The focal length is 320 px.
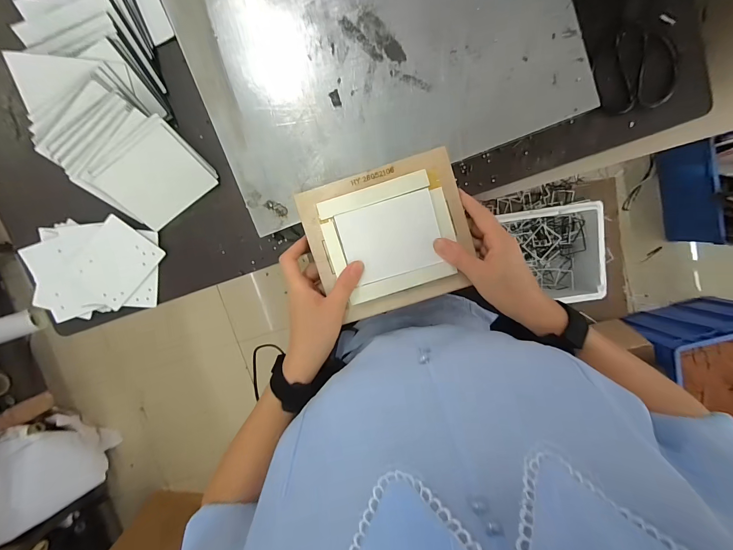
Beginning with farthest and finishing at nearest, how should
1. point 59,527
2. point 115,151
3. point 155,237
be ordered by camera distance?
point 59,527 → point 155,237 → point 115,151

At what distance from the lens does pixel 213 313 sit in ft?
4.778

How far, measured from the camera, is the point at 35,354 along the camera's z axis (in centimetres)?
141.6

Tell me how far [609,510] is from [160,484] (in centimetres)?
193.4

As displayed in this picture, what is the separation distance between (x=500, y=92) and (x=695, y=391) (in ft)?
5.451

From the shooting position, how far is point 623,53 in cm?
37.9

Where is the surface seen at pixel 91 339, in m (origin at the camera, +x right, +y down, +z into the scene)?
(-1.233, 0.288, 1.424)

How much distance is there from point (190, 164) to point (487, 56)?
0.364 meters

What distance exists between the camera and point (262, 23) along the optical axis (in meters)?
0.356

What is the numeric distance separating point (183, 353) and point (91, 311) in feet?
3.990

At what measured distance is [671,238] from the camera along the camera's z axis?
4.878ft

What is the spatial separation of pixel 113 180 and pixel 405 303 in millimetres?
373

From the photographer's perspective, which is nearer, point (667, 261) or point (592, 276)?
point (592, 276)

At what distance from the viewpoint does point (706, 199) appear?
49.37 inches

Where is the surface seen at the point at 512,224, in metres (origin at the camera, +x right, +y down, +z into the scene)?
(0.552, -0.190, 1.208)

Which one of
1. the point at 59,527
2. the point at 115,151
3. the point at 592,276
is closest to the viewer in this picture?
the point at 115,151

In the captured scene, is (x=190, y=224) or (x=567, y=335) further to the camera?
(x=190, y=224)

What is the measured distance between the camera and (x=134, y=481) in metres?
1.479

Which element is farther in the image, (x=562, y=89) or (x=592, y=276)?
(x=592, y=276)

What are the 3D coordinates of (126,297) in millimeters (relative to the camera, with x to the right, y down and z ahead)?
(-316, 30, 420)

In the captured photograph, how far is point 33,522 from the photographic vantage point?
1.256m

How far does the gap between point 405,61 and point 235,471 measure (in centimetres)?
47.9

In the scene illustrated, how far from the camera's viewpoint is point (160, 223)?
16.10 inches
